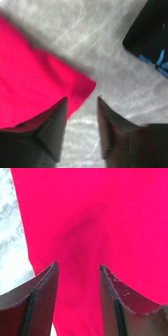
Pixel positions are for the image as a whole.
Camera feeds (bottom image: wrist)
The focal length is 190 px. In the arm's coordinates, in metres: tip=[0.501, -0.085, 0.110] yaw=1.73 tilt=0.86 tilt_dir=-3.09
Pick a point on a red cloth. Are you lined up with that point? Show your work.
Red cloth: at (134, 216)
Spot straight below the gripper: (72, 257)
Gap right in the picture ≈ 0.082 m
Gap up in the picture ≈ 0.055 m
Picture right, in the arm's axes = (cos(yaw), sin(yaw)) = (cos(1.73), sin(1.73)) = (-0.159, 0.987)
Picture up, in the arm's axes = (-sin(yaw), cos(yaw)) = (-0.987, -0.159)
Move = gap right · picture right + gap up · picture up = 0.082 · (-0.159, 0.987) + 0.055 · (-0.987, -0.159) = (-0.067, 0.072) m
Target = tip + move = (0.501, -0.085) + (-0.067, 0.072) = (0.434, -0.013) m
Distance to move = √((-0.067)² + 0.072²) = 0.098 m
Lined up (within 0.02 m)? 0.098 ≥ 0.02, so no
